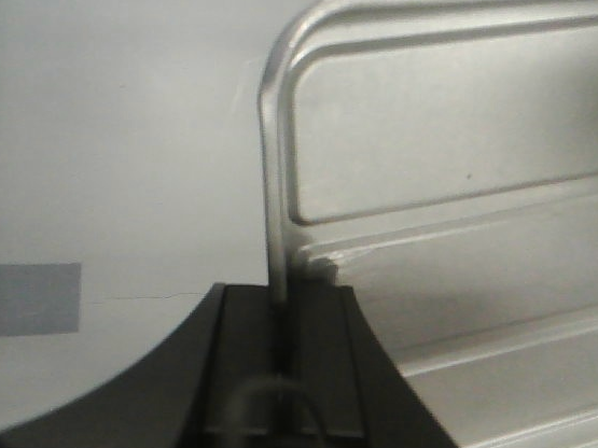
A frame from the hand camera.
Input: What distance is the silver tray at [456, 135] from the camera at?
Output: 14.3cm
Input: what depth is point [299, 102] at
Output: 12.3cm
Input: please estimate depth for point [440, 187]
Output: 14.6cm
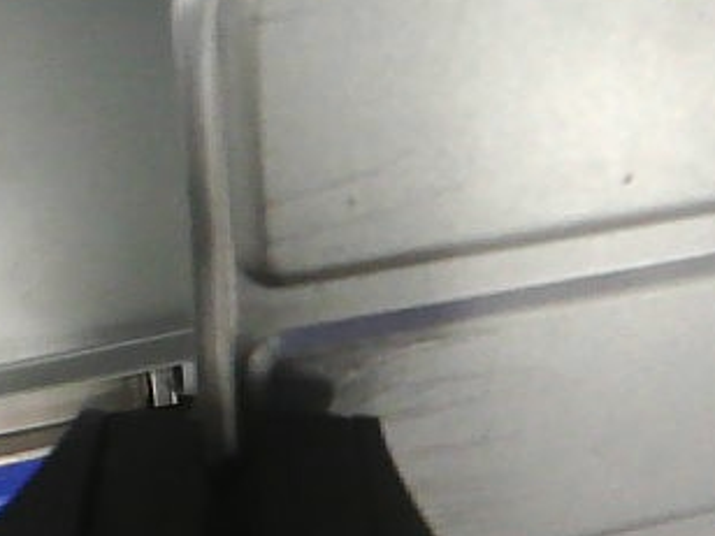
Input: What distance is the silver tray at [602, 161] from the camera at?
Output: 14.2cm
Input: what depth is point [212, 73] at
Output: 11.7cm
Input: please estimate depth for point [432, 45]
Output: 12.7cm
